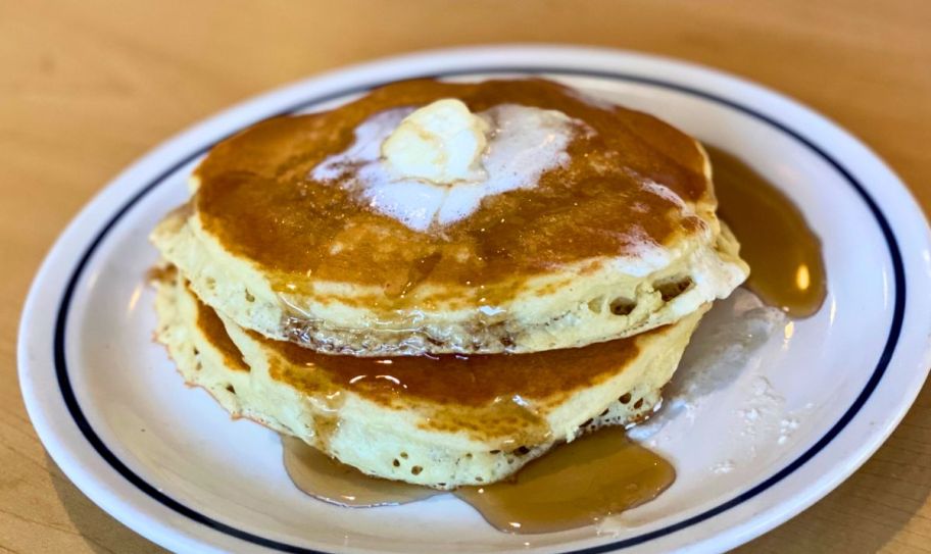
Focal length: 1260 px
The straight-line distance between the bottom pancake at (421,395) and the pancake at (471,263) is 3.1 cm.
The vector from the point at (289,182) to the pat of butter at (439,144) has a length of 4.0 cm.
As far as I can tell, the bottom pancake at (421,395) is 28.0 cm from the camera.
Seen from the camera, the pat of butter at (439,144) lies at a depth of 30.5 cm.
The z-distance from the camera to the pancake at (471,263) is 28.0 cm.
The 3D distance between the point at (434,153) and the point at (640,150) comes to 5.2 cm.
The distance between the lens and the point at (519,391) is 28.0 cm.
